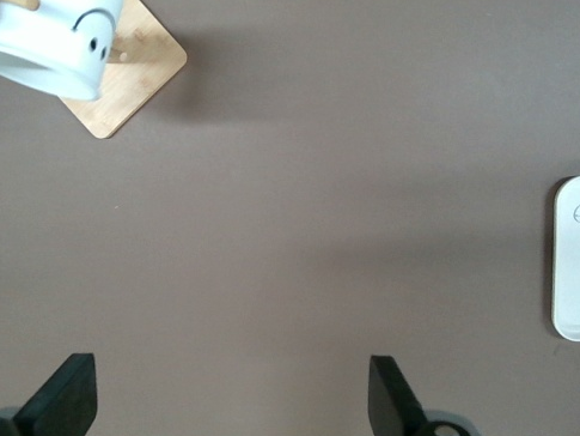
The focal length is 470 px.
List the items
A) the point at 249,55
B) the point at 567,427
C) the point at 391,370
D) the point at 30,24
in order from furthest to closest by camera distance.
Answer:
1. the point at 567,427
2. the point at 249,55
3. the point at 30,24
4. the point at 391,370

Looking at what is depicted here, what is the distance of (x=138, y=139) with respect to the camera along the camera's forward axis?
0.59m

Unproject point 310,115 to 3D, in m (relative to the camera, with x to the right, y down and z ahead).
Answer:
(0.026, -0.131, 0.594)

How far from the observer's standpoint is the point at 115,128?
58.3 centimetres

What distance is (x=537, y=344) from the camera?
0.65 meters

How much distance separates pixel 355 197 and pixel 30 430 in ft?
1.74

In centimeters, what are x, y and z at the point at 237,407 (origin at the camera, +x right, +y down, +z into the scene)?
(-7.5, 26.7, 65.6)

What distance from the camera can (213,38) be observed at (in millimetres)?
576

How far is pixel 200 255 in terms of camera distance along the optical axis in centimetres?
62.0

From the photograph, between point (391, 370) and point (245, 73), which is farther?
point (245, 73)

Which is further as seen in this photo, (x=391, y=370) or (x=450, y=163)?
(x=450, y=163)

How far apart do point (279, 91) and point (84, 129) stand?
0.26 metres

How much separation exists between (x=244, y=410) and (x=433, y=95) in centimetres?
49.6

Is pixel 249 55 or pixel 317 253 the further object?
pixel 317 253

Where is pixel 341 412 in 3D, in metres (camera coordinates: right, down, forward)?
(0.071, 0.272, 0.660)

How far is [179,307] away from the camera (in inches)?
24.84

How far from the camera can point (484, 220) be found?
0.62 meters

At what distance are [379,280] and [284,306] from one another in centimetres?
13.3

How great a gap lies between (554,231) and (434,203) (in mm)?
162

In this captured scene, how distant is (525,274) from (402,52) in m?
0.34

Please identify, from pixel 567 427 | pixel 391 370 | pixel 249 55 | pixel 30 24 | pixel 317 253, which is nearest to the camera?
pixel 391 370

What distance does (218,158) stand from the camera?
0.60 meters

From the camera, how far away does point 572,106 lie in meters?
0.60
